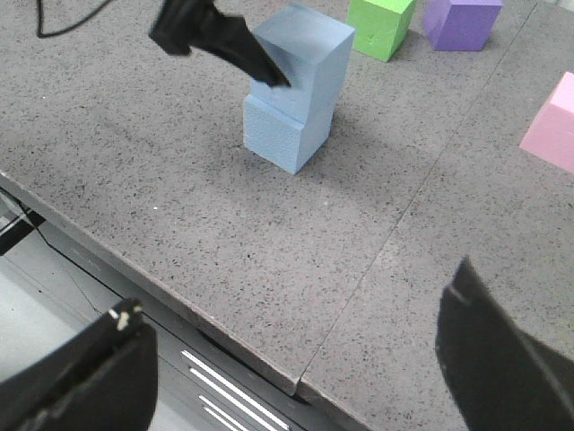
### What's the camera's distance to point (x=31, y=319)? Answer in cm. Tell me briefly.
Around 110.1 cm.

### What's the camera's distance to point (x=65, y=111)? Answer in cm. Tell me briefly.
Around 43.4 cm.

### What's the camera's distance to point (x=375, y=147)? Answer in cm. Tell me briefly.
Around 43.6 cm.

### What's the camera's distance to point (x=529, y=175)? Answer in cm. Tell me briefly.
Around 42.9 cm.

### What's the camera's distance to point (x=79, y=371)? Answer in cm. Tell me briefly.
Around 8.1 cm.

### What's the camera's distance to point (x=319, y=52)? Answer in cm. Tell me briefly.
Around 32.6 cm.

### Point (x=463, y=167) from point (x=529, y=175), distance? Answer in cm. Tell me briefly.
Close to 6.4 cm.

